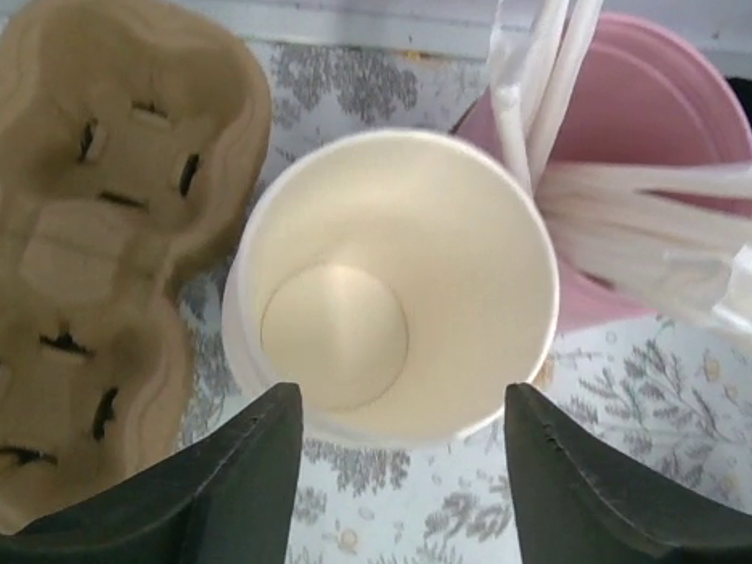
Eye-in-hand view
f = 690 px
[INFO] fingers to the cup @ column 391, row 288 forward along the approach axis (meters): 0.092
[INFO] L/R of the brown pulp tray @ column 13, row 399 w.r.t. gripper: left
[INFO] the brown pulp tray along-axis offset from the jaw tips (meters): 0.068
